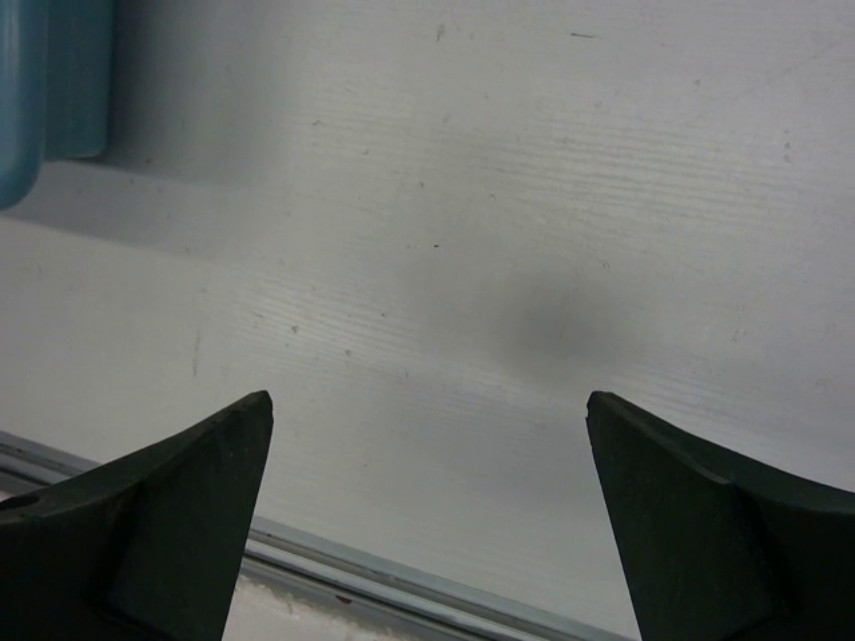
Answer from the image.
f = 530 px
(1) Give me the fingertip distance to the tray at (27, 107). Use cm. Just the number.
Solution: 18.2
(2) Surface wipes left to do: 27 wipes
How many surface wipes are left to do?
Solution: 27 wipes
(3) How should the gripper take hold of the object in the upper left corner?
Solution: Gently, by its rim
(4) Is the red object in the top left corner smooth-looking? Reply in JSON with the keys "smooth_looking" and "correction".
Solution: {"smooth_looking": true, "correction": "The object in the top left corner is blue, not red."}
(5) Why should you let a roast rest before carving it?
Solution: Resting helps the meat keep its juices when you cut it.
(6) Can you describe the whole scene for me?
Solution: The camera looks down on a mostly bare, pale surface with faint grain lines and small dark marks. Part of a blue object with a rounded edge shows at the top left, and a grey metal rail runs along the bottom. Two dark gripper fingers reach in from the lower corners.
